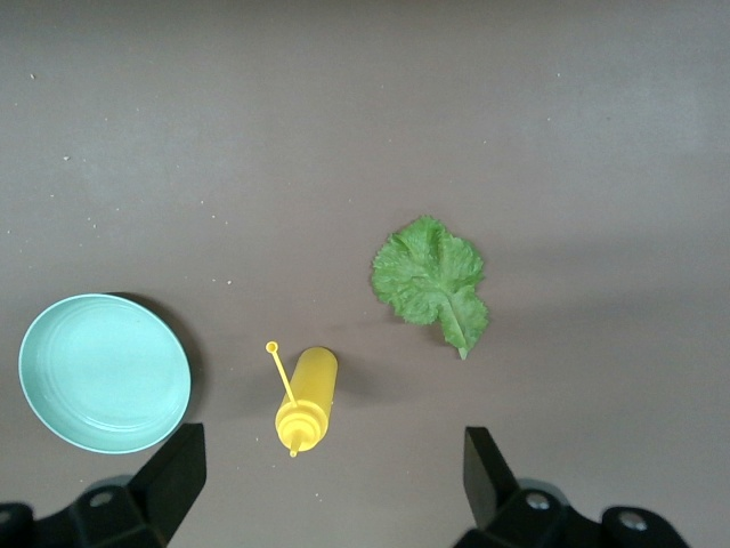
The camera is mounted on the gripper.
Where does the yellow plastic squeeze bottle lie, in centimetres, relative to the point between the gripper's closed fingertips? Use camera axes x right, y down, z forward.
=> (-4.6, 6.3, 22.1)
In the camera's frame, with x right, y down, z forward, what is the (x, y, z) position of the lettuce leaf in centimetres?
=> (6.6, -0.8, 49.7)
